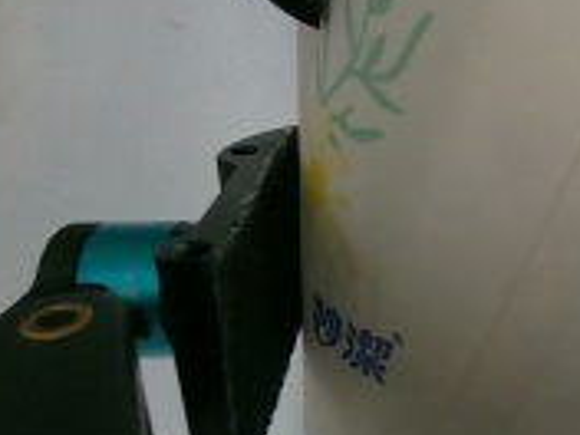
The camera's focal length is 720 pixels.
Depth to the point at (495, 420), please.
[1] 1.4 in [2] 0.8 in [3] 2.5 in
[3]
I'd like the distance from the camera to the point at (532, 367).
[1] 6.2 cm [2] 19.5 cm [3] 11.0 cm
[1]
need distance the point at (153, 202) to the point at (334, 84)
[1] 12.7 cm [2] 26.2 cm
[1]
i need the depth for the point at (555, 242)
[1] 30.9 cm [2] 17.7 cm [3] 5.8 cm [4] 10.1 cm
[3]
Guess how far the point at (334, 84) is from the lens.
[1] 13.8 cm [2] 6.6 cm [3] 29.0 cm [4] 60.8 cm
[2]
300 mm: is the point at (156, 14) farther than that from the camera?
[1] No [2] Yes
[1]
